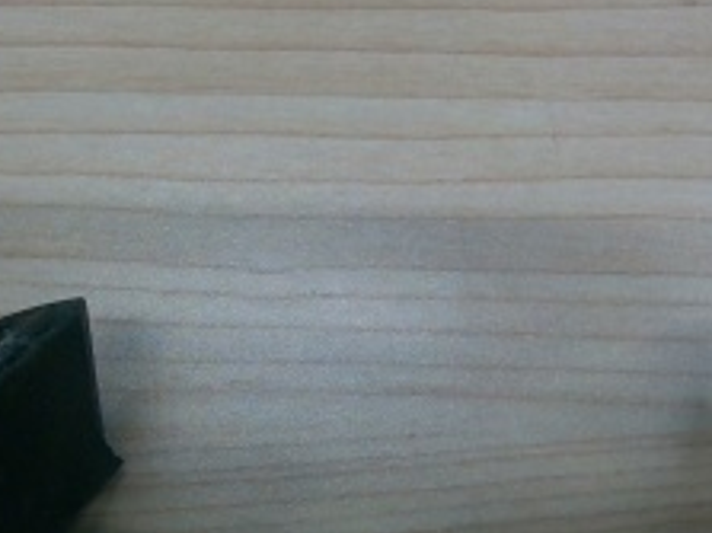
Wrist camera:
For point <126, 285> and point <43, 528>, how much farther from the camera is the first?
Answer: Something like 4 cm.
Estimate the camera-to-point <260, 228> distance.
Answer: Maybe 11 cm.
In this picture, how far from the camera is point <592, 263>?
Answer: It's 11 cm away.
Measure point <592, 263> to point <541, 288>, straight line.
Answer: Around 1 cm, point to point.
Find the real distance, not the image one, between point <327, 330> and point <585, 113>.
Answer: Around 6 cm.
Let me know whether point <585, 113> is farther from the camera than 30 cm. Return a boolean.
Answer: false
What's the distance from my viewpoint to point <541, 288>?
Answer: Point <541, 288> sits about 11 cm away.
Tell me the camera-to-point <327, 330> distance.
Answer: Estimated at 11 cm.
